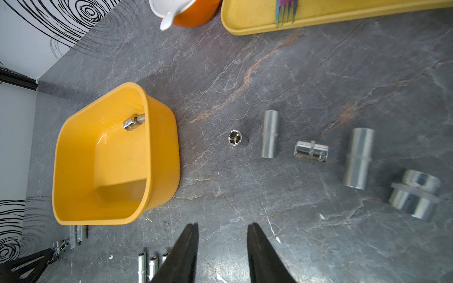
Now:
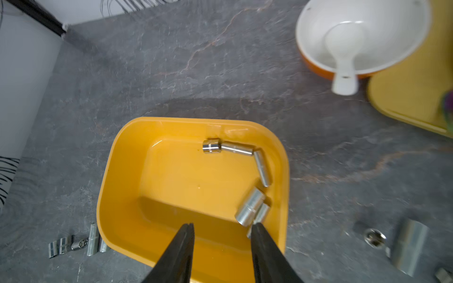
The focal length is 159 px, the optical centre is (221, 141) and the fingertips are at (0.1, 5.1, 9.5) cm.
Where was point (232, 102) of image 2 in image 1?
[144, 82]
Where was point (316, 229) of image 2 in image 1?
[212, 155]
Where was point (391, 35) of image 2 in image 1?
out of view
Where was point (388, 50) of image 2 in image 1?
out of view
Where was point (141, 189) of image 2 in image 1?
[96, 181]
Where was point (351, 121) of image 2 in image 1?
[221, 53]
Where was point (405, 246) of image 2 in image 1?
[264, 135]
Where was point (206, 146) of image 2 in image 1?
[125, 124]
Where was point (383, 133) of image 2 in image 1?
[244, 51]
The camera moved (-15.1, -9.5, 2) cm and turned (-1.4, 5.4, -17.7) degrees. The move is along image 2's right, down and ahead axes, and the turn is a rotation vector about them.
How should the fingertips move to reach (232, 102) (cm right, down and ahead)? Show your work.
Match in image 1: (144, 82)
Lens distortion: small
With the camera's turn undone = (144, 82) rotated by (1.4, -5.4, 17.7) degrees = (148, 50)
Disparity in x = 148 − 232 = -84 px
Pixels from centre = 148 − 221 = -73 px
Depth = (focal length × move right − pixels from centre × move ahead) / disparity = (159 × (-15.1) − (-73) × 2) / (-84) = (-2400.9 − (-146)) / (-84) = -2254.9 / (-84) = 26.8 cm
Right of the camera ≈ 1.9 cm
Down from the camera ≈ -6.0 cm
Offset = (right, down, depth) − fingertips = (1.9, -6.0, 26.8) − (0.1, 5.1, 9.5) = (1.8, -11.1, 17.3) cm
Would the fingertips close on that exact spot? no
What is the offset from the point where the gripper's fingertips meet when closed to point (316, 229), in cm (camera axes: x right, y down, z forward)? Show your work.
Match in image 1: (212, 155)
Lens distortion: small
With the camera's turn undone = (212, 155) rotated by (1.4, -5.4, 17.7) degrees = (194, 146)
Disparity in x = 194 − 316 = -122 px
Pixels from centre = 194 − 221 = -27 px
Depth = (focal length × move right − pixels from centre × move ahead) / disparity = (159 × (-15.1) − (-27) × 2) / (-122) = (-2400.9 − (-54)) / (-122) = -2346.9 / (-122) = 19.2 cm
Right of the camera ≈ 11.5 cm
Down from the camera ≈ 10.0 cm
Offset = (right, down, depth) − fingertips = (11.5, 10.0, 19.2) − (0.1, 5.1, 9.5) = (11.4, 4.9, 9.7) cm
Would the fingertips close on that exact spot? no
